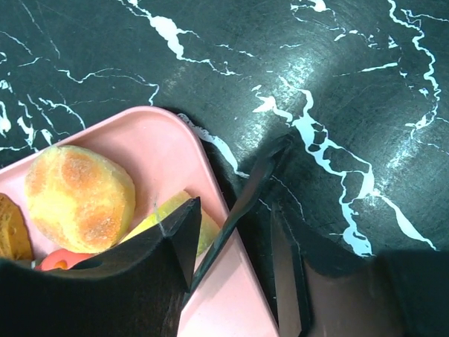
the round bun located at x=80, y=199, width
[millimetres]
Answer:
approx. 66 mm
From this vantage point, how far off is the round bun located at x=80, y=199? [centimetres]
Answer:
approx. 17.5 cm
